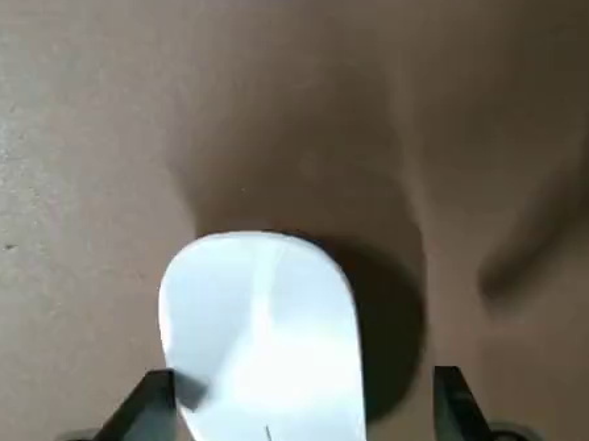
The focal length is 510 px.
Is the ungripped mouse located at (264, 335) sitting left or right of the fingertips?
left
